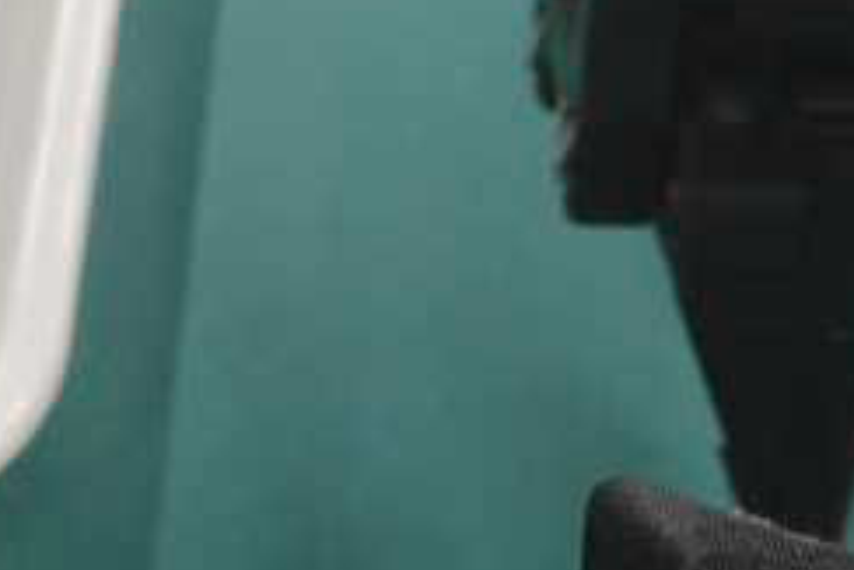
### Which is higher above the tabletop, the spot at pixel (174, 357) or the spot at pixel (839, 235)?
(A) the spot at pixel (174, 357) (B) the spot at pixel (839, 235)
(B)

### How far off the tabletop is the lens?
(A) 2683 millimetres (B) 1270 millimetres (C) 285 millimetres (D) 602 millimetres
(C)

